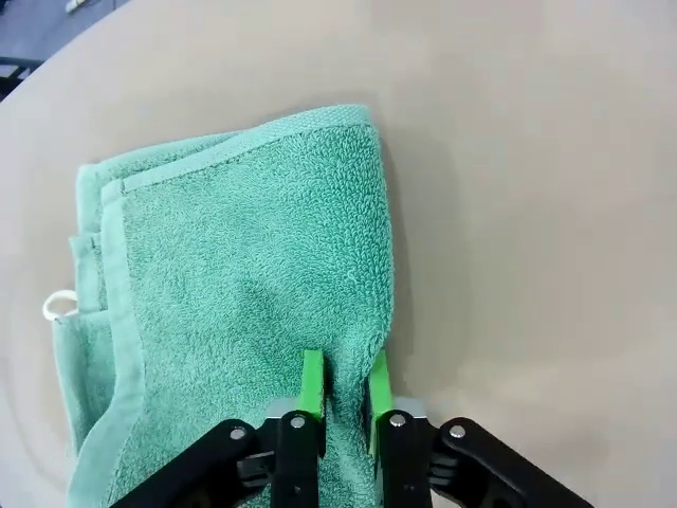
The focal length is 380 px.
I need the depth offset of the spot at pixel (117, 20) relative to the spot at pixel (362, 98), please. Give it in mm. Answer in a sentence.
Along the optical axis, the spot at pixel (117, 20) lies beyond the spot at pixel (362, 98) by 27 millimeters.
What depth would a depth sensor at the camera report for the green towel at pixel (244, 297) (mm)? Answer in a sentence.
The estimated depth of the green towel at pixel (244, 297) from the camera is 147 millimeters.
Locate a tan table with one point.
(540, 212)
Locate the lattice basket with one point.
This image doesn't seem to have a lattice basket in it.
